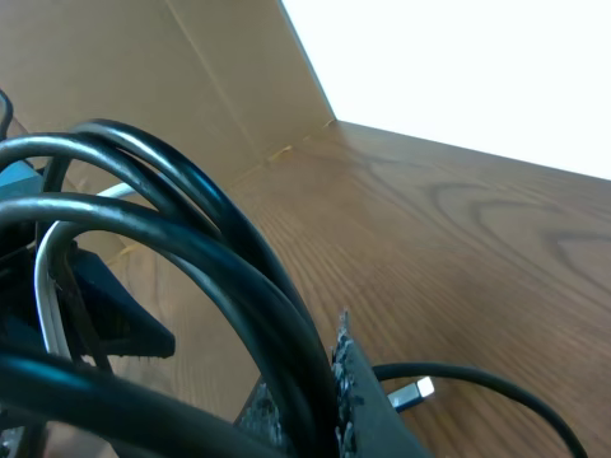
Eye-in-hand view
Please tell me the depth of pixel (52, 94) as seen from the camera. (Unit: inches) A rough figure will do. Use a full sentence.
Relative to the camera, pixel (52, 94) sits at a depth of 32 inches.
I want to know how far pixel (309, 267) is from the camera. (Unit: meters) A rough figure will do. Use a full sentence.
Pixel (309, 267) sits 0.58 meters from the camera.
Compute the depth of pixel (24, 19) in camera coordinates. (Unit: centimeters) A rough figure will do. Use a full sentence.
From the viewpoint of this photo, pixel (24, 19) is 76 centimeters away.
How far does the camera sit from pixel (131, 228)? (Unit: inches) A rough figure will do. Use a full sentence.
The distance from the camera to pixel (131, 228) is 3 inches.
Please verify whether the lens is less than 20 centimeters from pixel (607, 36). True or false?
false
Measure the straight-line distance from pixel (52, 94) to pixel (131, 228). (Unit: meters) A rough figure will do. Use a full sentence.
Measured point to point, pixel (52, 94) and pixel (131, 228) are 0.92 meters apart.
